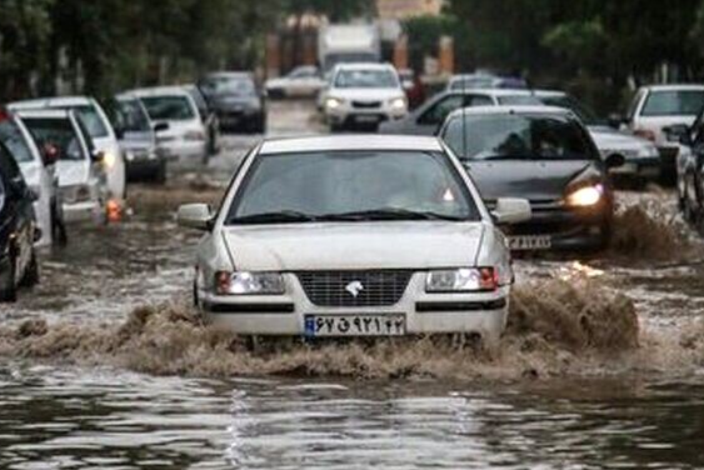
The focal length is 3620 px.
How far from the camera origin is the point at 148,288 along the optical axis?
30.8m

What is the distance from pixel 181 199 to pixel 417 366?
32216mm

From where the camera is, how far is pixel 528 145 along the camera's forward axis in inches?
1378

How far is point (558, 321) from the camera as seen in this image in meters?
22.0

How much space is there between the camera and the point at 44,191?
36.1 metres

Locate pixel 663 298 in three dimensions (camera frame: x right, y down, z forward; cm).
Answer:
(248, 50, 2893)

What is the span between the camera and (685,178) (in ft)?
143

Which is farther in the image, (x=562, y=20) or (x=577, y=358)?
(x=562, y=20)

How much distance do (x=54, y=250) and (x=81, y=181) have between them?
4465 mm

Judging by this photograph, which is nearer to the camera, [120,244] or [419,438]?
[419,438]

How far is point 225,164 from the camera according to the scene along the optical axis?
71.7 m

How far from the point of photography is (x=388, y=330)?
67.1 ft

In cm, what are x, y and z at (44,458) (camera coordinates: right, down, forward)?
(-140, 102, 1652)

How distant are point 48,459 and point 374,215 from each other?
527 cm

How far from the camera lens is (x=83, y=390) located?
20486 mm

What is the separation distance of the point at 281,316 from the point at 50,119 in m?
22.7

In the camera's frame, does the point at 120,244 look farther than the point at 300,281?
Yes

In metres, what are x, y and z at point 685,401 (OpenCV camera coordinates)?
(1.79, 0.89, 19.43)

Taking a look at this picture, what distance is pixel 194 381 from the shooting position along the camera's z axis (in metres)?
20.5

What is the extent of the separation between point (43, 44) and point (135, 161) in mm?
2672

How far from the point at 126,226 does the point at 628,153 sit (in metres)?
11.6

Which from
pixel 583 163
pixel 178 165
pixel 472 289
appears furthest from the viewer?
pixel 178 165

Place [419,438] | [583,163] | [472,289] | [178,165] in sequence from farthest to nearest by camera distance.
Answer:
1. [178,165]
2. [583,163]
3. [472,289]
4. [419,438]
